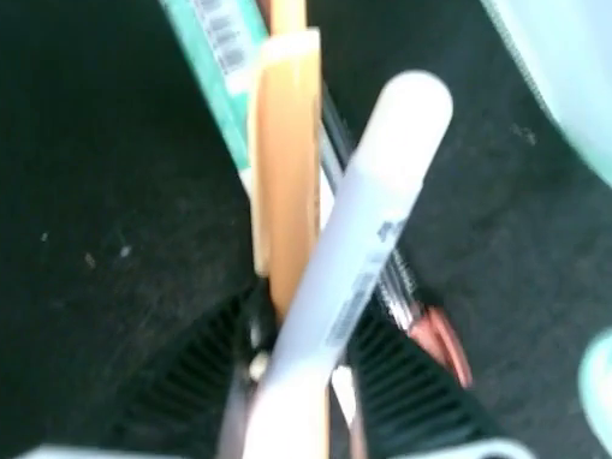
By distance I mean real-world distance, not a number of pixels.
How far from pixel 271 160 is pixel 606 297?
0.139 meters

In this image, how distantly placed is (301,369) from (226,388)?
0.023 m

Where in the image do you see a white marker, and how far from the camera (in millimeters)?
(364, 248), 105 millimeters

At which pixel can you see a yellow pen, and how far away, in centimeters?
[286,139], 11.8 centimeters

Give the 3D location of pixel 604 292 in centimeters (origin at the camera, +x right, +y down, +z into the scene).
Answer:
(10.5, 2.2, 19.0)

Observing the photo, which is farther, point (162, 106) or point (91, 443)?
point (162, 106)

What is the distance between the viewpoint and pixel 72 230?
164mm

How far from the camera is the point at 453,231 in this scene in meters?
0.179

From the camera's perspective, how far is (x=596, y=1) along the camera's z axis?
0.174 metres

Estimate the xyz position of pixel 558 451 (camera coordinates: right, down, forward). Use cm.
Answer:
(9.1, 8.0, 19.7)

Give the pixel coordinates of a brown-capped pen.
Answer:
[437, 345]

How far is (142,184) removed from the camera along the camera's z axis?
16.4cm

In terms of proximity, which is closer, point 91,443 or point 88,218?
point 91,443

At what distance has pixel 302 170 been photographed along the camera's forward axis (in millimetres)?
121

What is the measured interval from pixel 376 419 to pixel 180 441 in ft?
0.102

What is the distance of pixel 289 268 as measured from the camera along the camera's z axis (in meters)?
0.129

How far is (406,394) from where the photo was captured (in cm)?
9.5

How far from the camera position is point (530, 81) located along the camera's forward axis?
174mm

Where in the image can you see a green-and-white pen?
(202,19)
